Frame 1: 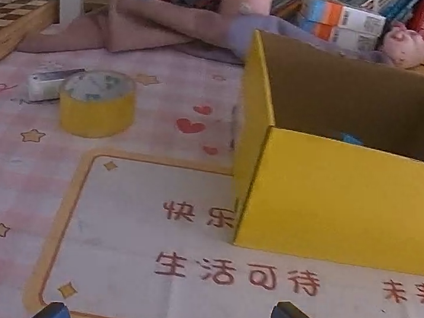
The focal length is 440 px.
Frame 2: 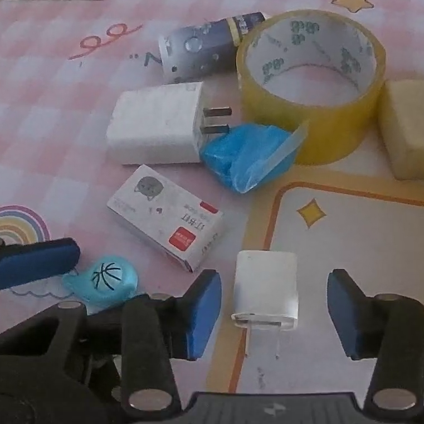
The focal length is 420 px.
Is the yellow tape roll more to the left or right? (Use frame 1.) left
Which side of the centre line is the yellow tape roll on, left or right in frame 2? right
